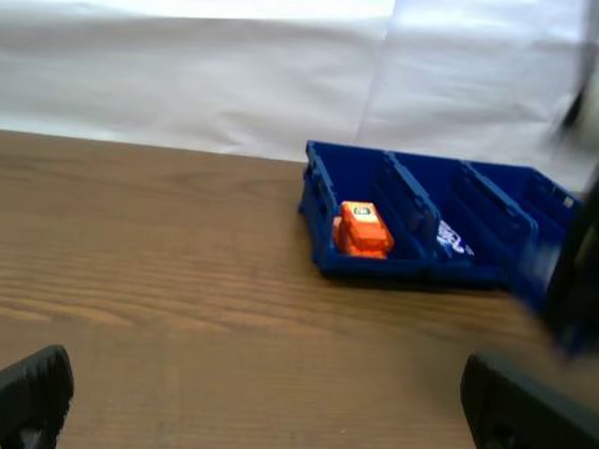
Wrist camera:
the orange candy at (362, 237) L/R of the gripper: Right
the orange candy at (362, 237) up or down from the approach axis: Down
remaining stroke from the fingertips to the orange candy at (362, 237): 269 millimetres
